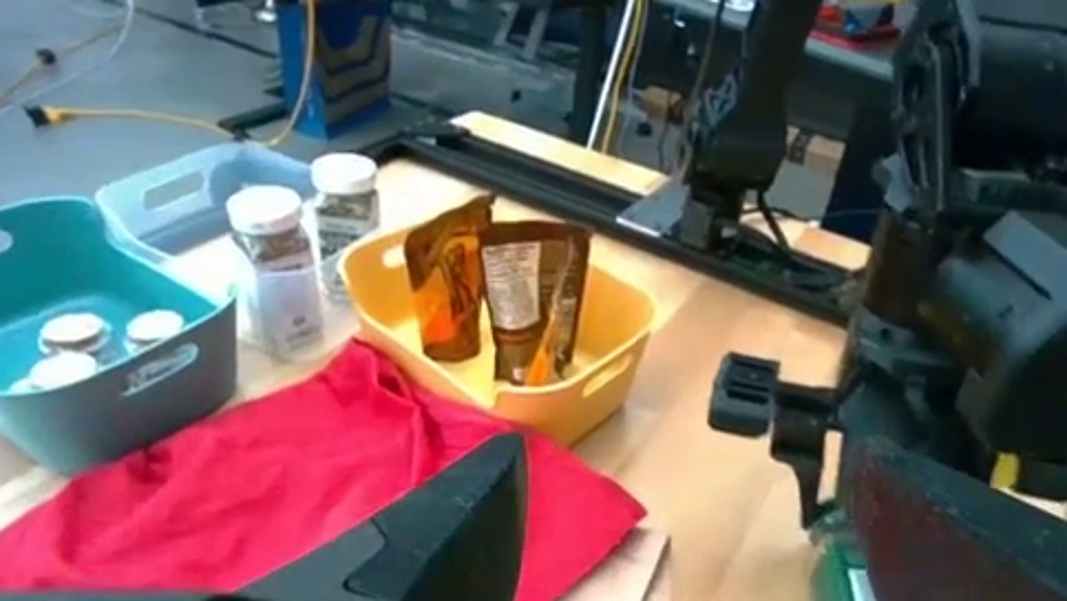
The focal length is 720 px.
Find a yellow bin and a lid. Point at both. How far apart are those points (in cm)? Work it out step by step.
Yellow bin: at (564, 407), depth ~ 44.0 cm
Lid: at (263, 206), depth ~ 47.7 cm
Difference in the image plane ~ 24.3 cm
Depth difference = 47.7 - 44.0 = 3.7 cm
Total distance = sqrt(difference in the image plane**2 + depth difference**2) = sqrt(24.3**2 + 3.7**2) = 24.6 cm
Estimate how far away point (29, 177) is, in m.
2.392
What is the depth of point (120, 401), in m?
0.403
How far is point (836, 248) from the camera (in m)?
0.771
